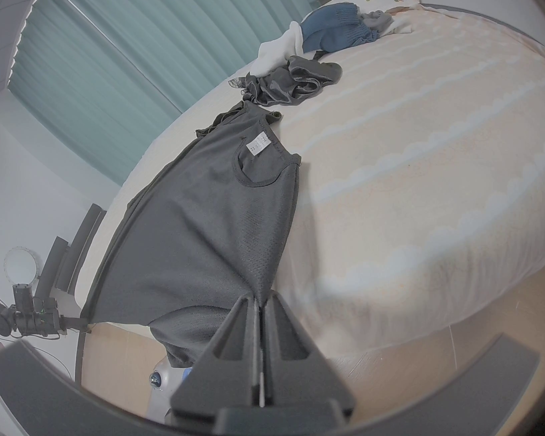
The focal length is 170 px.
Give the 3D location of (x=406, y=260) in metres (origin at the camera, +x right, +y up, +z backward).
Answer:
(0.085, -0.028, -0.095)

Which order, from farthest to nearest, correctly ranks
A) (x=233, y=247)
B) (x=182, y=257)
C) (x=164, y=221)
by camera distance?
(x=164, y=221) > (x=182, y=257) > (x=233, y=247)

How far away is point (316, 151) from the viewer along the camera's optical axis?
7.15 inches

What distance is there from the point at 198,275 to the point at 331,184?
152 millimetres

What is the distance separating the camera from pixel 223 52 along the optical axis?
1054mm

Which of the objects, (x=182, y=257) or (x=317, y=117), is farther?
(x=317, y=117)

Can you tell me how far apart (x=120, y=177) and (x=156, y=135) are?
100.6 cm

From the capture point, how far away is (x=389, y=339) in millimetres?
84

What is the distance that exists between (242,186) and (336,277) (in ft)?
0.445

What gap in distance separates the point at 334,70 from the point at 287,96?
99 millimetres

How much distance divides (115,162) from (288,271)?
8.864 ft

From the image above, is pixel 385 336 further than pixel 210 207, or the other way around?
pixel 210 207

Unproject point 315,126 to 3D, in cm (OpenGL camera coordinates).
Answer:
(5.8, 11.6, -20.4)

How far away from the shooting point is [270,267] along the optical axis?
12.5 cm

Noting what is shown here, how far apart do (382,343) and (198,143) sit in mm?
429

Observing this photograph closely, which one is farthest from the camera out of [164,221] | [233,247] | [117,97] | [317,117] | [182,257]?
[117,97]

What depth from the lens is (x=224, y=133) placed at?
0.965ft

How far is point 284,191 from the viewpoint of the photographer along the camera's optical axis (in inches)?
6.01

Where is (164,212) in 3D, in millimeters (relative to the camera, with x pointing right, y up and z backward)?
(-191, 8, -271)

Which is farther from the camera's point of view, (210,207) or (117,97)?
(117,97)

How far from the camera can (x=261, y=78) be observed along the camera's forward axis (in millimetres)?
320

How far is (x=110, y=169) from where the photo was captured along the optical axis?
1.734 m

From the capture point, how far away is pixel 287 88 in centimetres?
25.1
